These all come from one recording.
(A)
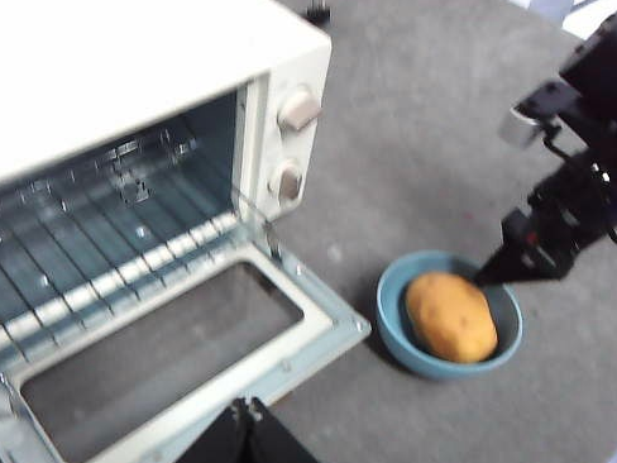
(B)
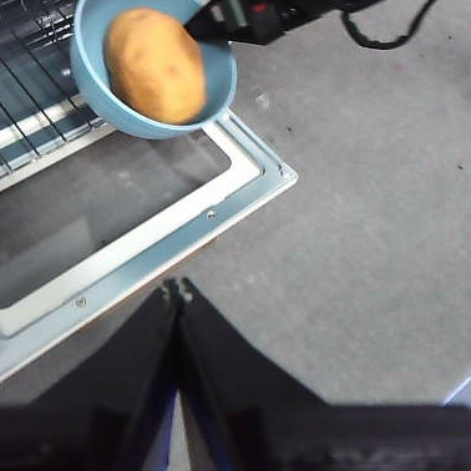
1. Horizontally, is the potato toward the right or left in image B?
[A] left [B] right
[A] left
